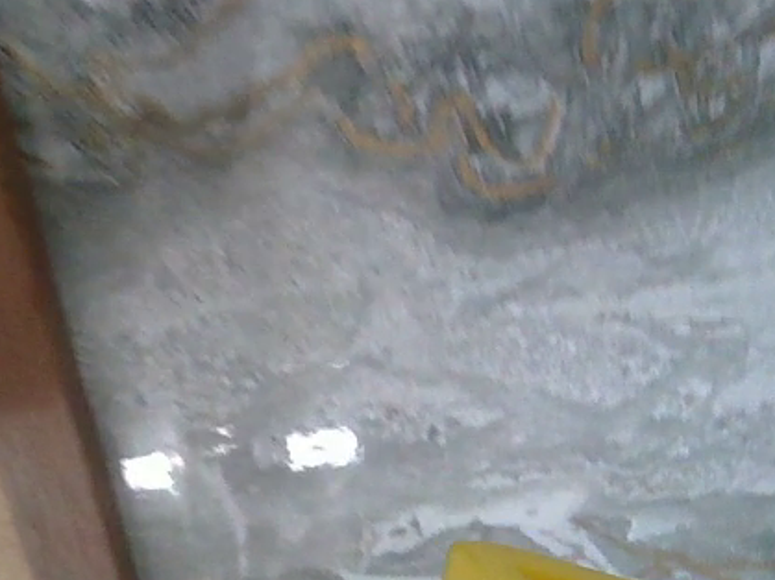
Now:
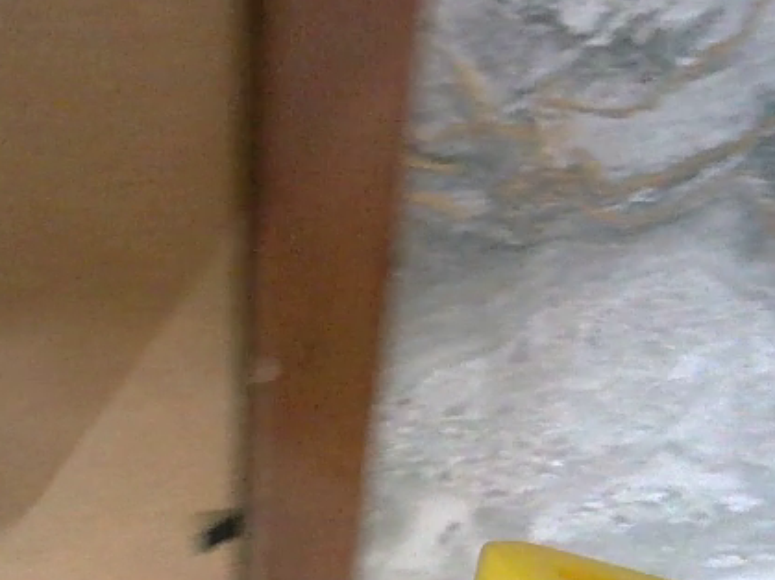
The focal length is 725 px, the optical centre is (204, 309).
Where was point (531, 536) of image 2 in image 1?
[257, 460]
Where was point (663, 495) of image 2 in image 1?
[381, 412]
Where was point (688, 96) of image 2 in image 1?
[223, 40]
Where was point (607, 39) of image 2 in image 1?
[126, 7]
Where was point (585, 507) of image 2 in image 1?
[301, 427]
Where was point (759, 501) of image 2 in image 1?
[494, 413]
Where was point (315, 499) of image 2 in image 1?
[27, 429]
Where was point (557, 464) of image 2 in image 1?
[250, 384]
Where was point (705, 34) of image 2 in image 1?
out of view
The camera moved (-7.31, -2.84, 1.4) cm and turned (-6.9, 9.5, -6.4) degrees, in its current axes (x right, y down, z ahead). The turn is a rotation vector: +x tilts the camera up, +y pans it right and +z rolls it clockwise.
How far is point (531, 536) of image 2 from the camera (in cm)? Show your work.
Match in image 1: (257, 460)
Lens distortion: small
Corrected for the turn = (257, 460) rotated by (6.9, -9.5, 6.4) degrees = (125, 369)
Shift in x = 125 − 531 = -406 px
Pixels from centre = 125 − 204 = -79 px
Depth = (focal length × move right − pixels from centre × move ahead) ÷ shift = (725 × (-7.31) − (-79) × 1.4) ÷ (-406) = (-5299.75 − (-110.6)) ÷ (-406) = -5189.15 ÷ (-406) = 12.8 cm
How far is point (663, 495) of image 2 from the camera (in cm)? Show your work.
Match in image 1: (381, 412)
Lens distortion: small
Corrected for the turn = (381, 412) rotated by (6.9, -9.5, 6.4) degrees = (249, 334)
Shift in x = 249 − 663 = -414 px
Pixels from centre = 249 − 204 = 45 px
Depth = (focal length × move right − pixels from centre × move ahead) ÷ shift = (725 × (-7.31) − 45 × 1.4) ÷ (-414) = (-5299.75 − 63) ÷ (-414) = -5362.75 ÷ (-414) = 13.0 cm
